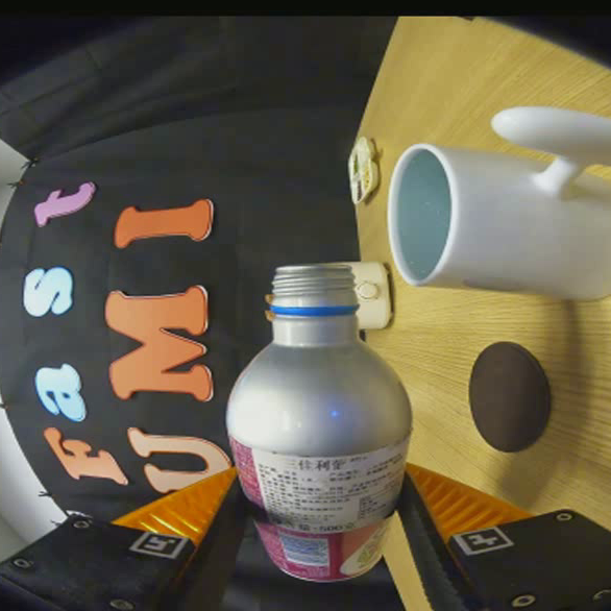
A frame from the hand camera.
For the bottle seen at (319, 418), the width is 6.1 cm.
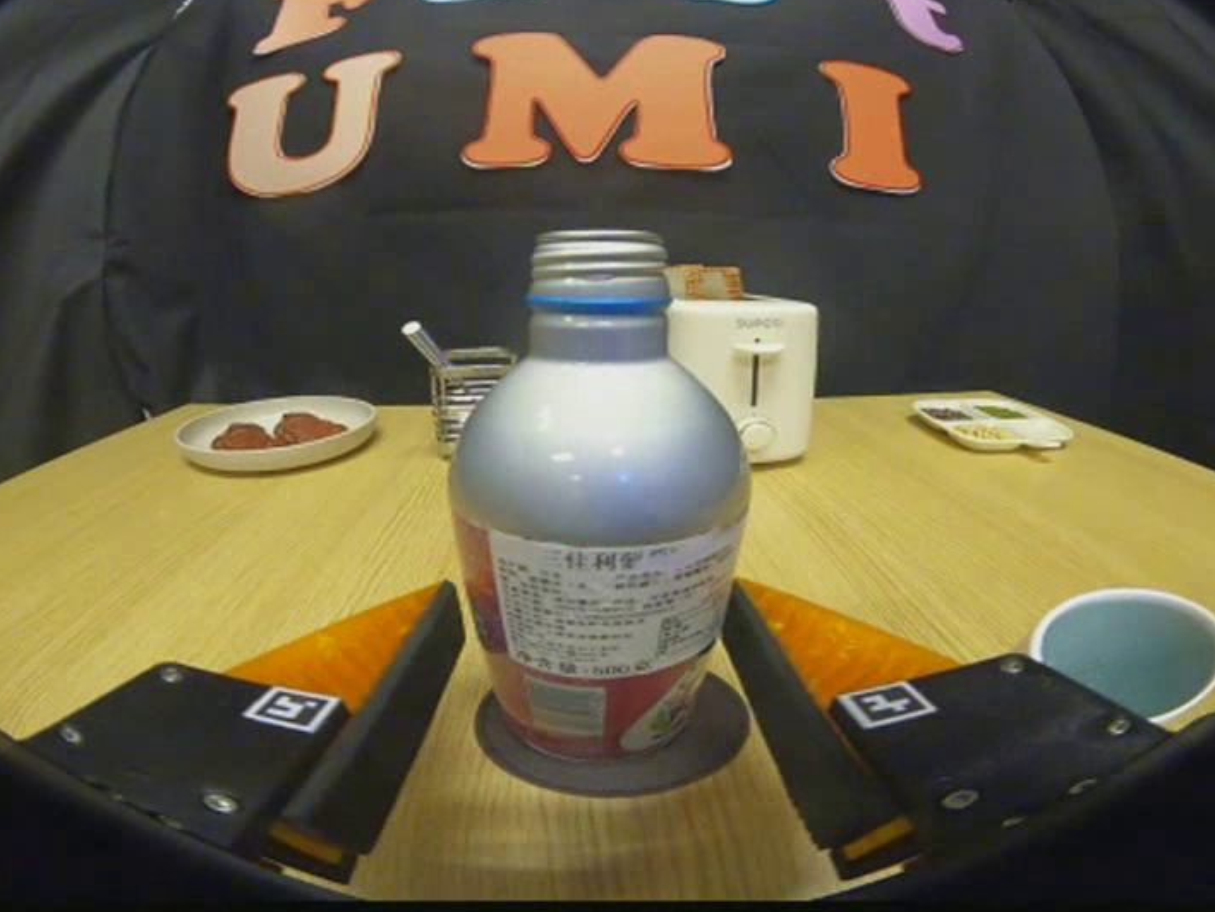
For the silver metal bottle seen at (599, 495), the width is 6.1 cm.
